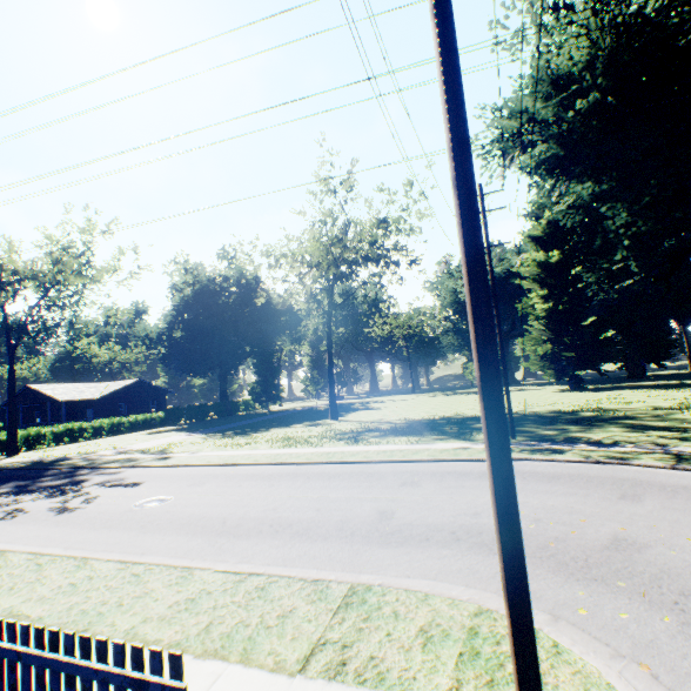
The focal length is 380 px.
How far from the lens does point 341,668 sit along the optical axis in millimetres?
4050

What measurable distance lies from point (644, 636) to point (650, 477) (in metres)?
7.31

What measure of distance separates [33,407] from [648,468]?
6552 centimetres

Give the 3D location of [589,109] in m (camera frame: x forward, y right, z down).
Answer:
(25.74, 16.15, -15.56)

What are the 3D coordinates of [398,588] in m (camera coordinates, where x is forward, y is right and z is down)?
(5.54, 0.79, 3.64)

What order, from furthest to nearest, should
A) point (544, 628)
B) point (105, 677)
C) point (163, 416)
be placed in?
point (163, 416)
point (544, 628)
point (105, 677)

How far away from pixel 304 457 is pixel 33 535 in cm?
954

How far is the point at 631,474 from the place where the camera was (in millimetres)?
10420

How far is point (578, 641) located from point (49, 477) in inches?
884

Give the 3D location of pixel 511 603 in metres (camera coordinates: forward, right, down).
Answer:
(3.21, 1.42, 2.23)

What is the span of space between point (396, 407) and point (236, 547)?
1449 inches

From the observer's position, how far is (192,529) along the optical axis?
9.11m

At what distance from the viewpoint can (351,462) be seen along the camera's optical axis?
1515cm

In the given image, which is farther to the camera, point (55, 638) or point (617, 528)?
point (617, 528)

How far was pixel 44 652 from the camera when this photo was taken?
318 cm

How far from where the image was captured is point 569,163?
26185 mm

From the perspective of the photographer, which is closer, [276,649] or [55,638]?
[55,638]

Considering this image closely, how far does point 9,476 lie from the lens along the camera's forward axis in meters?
19.7

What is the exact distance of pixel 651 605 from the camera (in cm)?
480

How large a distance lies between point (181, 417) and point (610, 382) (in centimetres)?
5887

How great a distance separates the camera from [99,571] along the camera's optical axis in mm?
6948

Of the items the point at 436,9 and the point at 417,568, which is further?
the point at 417,568

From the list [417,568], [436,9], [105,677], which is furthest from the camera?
[417,568]
